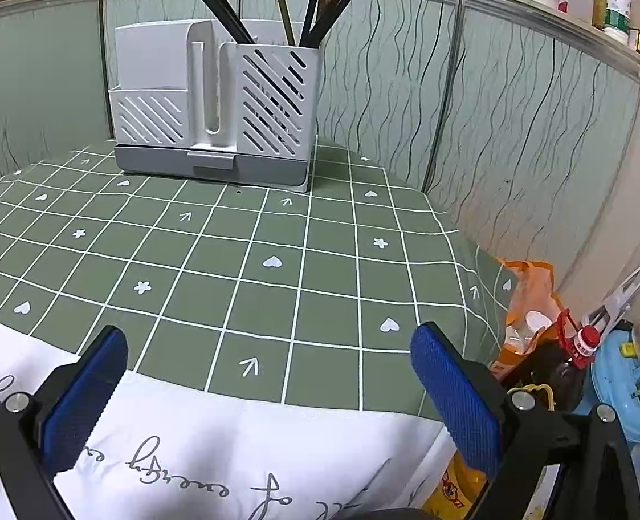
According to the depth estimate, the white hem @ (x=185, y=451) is 165 mm from the camera.
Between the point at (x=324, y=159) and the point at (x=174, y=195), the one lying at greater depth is the point at (x=324, y=159).
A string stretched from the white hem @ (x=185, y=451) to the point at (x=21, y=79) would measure 883 mm.
